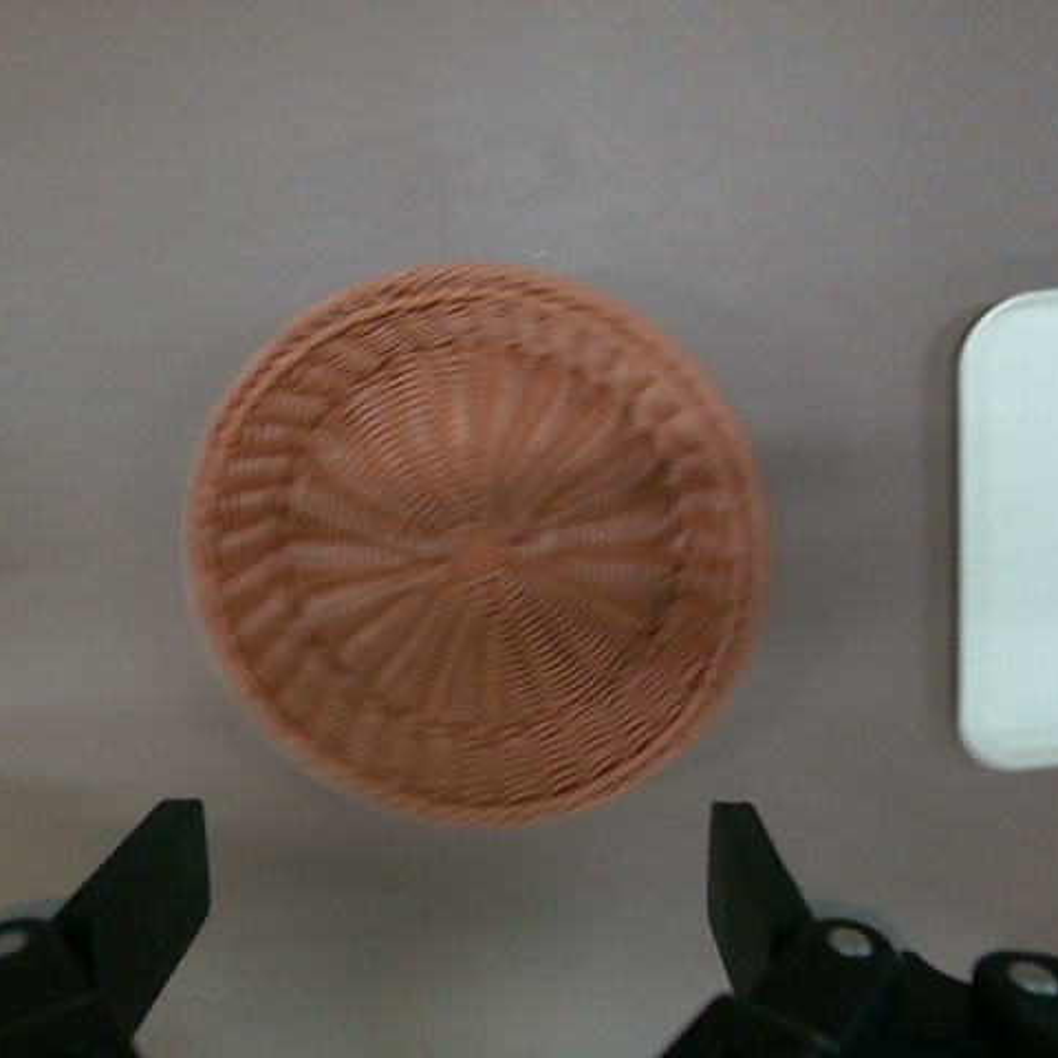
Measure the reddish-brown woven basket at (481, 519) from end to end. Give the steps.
Physical size ≈ 28.7 cm
Edges: (190, 544), (765, 544)
Apparent size = 765 - 190 = 575 px
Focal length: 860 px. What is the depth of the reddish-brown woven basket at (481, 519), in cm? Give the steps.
Depth = focal length * physical size / apparent size = 860 * 28.7 / 575 = 42.9 cm
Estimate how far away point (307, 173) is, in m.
0.44
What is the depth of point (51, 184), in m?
0.45
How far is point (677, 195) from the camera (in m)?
0.44
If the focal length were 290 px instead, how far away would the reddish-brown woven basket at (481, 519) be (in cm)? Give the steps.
Depth = focal length * physical size / apparent size = 290 * 28.7 / 575 = 14.5 cm
